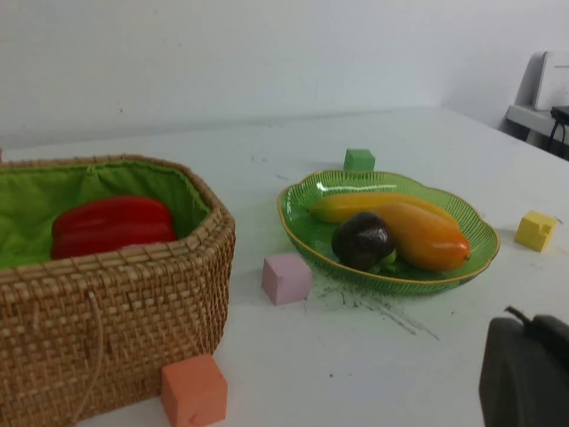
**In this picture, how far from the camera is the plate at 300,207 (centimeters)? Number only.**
63.3

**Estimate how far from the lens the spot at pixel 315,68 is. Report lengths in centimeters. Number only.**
90.2

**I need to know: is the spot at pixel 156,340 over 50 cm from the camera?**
No

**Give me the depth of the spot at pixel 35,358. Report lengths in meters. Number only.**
0.335

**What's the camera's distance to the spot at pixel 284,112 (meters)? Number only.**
0.924

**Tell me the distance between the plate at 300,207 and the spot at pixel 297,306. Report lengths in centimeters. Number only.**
16.7

